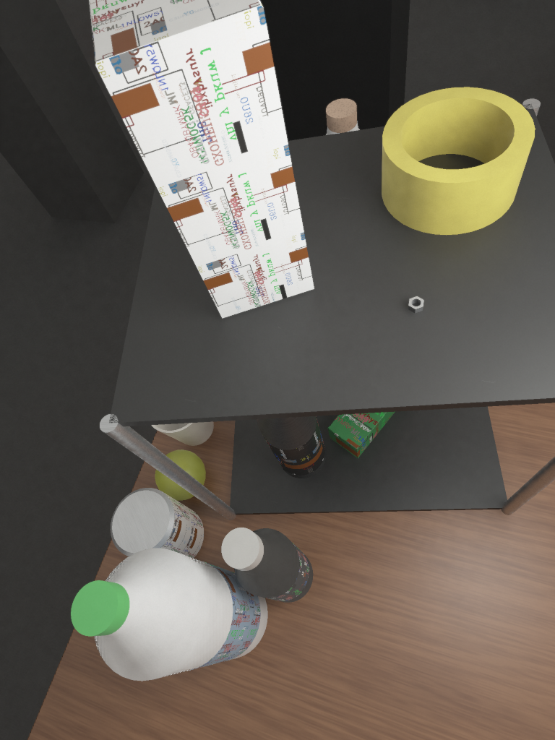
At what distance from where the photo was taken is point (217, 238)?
28.6 cm

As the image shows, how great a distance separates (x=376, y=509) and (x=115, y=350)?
129.0cm

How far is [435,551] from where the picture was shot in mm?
545

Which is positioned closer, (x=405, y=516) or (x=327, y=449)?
(x=405, y=516)

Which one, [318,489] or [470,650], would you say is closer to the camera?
[470,650]

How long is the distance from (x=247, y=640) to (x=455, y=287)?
1.294 ft

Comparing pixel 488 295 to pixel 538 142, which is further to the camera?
pixel 538 142

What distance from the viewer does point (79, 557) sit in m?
1.322

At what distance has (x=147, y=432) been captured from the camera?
1.468 metres

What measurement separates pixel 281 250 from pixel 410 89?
6.941ft

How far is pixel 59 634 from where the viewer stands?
4.055ft

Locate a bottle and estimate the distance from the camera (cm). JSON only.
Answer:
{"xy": [168, 615], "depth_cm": 32.0}

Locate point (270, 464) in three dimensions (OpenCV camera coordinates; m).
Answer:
(-0.009, 0.124, 0.622)

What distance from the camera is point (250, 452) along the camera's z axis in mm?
635

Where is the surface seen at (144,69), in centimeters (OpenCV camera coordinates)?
(-5.6, -12.6, 19.8)

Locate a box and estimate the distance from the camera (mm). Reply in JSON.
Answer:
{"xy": [210, 137], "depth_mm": 231}

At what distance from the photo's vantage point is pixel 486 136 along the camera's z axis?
0.361m

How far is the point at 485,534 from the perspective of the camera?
1.786 ft

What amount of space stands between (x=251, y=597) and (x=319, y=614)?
9.7 centimetres
